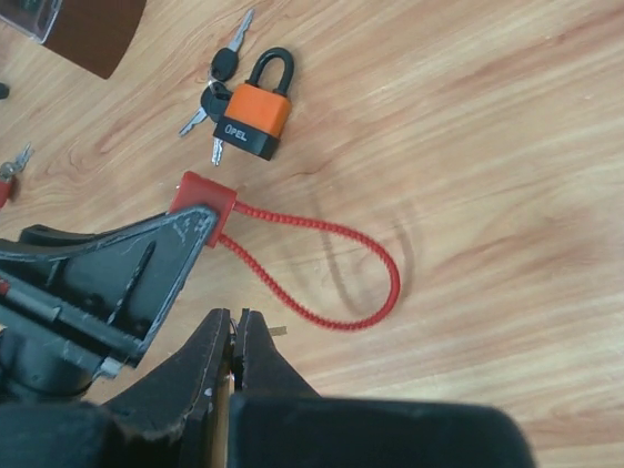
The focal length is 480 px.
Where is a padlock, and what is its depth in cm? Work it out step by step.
Pixel: (250, 126)
Opposite edges: (236, 87), (290, 111)
Span in pixels = √((290 - 236)² + (111 - 87)²) = 59 px
Real span ≈ 4.2 cm
Distance from the camera = focal length · real span / span in pixels = 480 · 4.2 / 59 = 34.2 cm
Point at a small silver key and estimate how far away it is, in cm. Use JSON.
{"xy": [218, 141], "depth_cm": 35.8}
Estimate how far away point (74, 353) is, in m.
0.24
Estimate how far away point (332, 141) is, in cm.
31.0
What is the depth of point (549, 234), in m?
0.24
